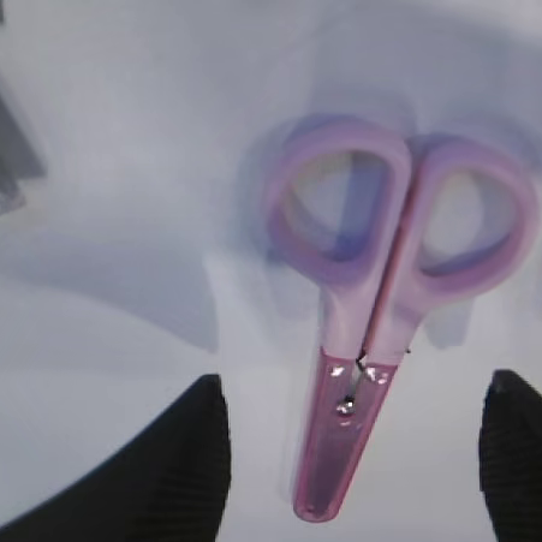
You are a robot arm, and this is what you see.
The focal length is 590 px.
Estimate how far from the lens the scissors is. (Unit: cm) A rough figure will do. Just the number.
13
